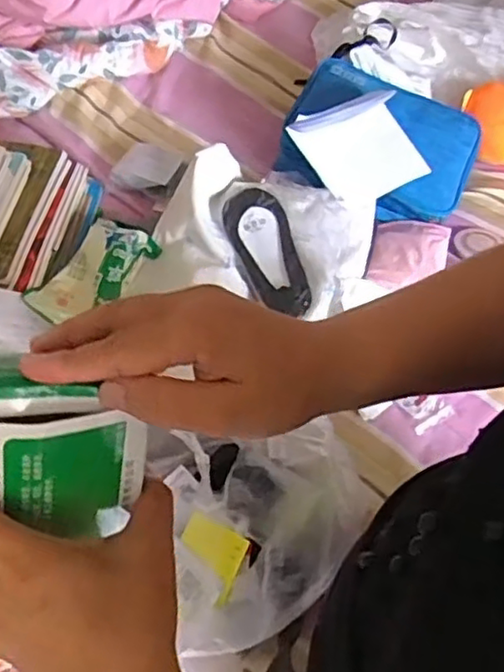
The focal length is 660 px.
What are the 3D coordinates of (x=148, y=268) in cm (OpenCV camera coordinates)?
(-14.1, -9.5, 89.9)

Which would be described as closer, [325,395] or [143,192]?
[325,395]

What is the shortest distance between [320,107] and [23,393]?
70.6 centimetres

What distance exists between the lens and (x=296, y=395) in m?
0.301

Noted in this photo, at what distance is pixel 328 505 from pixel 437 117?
23.10 inches

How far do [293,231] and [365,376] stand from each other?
0.628m

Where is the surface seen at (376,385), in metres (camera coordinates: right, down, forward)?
(0.061, 0.023, 0.321)

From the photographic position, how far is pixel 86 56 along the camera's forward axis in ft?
3.401

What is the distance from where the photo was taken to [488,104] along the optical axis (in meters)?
0.955

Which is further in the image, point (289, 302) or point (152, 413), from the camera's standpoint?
point (289, 302)

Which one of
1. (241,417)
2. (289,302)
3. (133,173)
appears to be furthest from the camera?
(133,173)

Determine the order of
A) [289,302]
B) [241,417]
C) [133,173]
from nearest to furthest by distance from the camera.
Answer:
[241,417] < [289,302] < [133,173]

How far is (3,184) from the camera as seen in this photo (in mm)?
866

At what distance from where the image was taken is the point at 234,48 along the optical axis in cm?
110.2

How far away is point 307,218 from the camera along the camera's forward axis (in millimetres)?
909

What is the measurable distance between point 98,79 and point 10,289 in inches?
16.69

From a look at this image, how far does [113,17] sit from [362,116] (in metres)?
0.478

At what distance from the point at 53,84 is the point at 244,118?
313 millimetres

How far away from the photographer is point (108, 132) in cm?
104.7

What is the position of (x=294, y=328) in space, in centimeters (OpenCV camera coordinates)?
(2.1, -0.5, 31.8)

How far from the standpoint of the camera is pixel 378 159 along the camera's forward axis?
85.7 centimetres

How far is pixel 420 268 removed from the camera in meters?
0.875

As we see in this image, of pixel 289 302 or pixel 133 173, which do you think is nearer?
pixel 289 302
